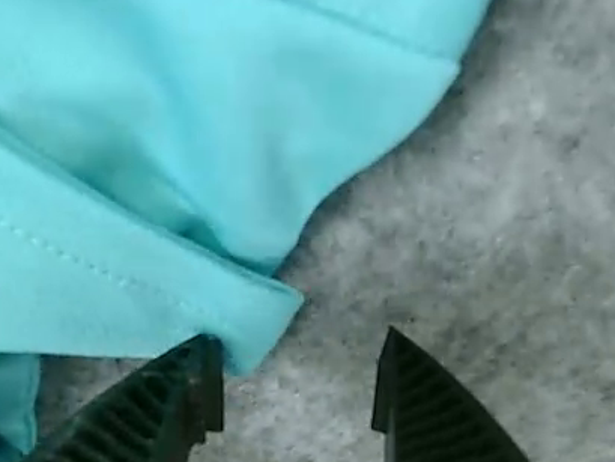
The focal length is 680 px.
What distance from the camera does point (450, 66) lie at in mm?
98

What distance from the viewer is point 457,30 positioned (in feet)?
0.318

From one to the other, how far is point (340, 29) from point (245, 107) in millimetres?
18

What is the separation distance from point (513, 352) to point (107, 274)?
0.248 feet

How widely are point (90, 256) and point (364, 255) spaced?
0.154 feet

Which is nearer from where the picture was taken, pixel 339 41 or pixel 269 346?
pixel 339 41

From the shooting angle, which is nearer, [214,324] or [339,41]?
[339,41]

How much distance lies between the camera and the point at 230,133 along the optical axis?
0.106 m

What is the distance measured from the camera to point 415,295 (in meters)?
0.125

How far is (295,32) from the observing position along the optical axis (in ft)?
0.322

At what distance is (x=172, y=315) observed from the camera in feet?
0.388

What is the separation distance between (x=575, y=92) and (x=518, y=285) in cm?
3.4

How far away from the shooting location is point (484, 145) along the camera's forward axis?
0.371 ft

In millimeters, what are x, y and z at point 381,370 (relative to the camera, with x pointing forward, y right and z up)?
(118, 13, -24)

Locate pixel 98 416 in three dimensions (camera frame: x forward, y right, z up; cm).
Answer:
(10.1, -3.2, -2.8)

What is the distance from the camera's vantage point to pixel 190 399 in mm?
113

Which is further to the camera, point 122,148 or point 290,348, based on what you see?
point 290,348

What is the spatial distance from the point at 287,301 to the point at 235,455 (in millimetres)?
44

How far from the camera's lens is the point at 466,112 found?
0.111 metres

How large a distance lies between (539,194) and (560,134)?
0.034ft

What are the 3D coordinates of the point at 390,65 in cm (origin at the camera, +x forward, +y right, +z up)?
(9.9, 1.2, 2.3)
